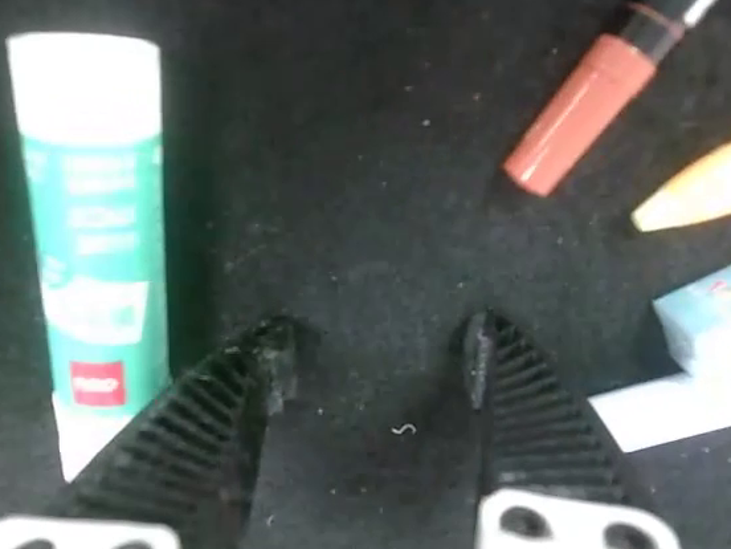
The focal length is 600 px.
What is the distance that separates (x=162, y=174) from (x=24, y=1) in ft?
0.106

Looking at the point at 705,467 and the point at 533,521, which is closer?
the point at 533,521

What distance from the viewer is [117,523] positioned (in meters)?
0.078

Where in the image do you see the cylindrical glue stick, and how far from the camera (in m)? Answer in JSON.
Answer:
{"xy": [88, 208], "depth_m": 0.089}

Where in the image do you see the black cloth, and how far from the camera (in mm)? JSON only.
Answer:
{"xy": [359, 142], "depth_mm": 102}

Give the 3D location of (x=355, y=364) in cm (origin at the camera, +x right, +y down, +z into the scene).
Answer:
(-0.2, 1.8, 12.3)

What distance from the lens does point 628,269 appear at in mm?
118

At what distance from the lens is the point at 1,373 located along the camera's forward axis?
117 mm

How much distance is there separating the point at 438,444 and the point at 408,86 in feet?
0.251

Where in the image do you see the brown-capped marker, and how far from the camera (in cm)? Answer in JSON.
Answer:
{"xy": [580, 114], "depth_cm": 9.7}

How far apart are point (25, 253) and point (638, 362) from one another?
0.121 metres

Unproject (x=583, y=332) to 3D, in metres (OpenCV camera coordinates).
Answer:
(0.043, 0.011, 0.123)

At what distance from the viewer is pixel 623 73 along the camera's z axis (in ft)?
0.307

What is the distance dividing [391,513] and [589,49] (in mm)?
105

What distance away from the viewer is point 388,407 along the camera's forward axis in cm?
12.8

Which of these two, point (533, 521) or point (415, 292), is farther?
point (415, 292)

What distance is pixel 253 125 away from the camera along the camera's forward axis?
0.327 feet

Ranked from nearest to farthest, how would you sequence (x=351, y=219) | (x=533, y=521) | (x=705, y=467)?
1. (x=533, y=521)
2. (x=351, y=219)
3. (x=705, y=467)

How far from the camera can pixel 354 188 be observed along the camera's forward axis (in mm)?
106

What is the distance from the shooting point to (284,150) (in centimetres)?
10.2
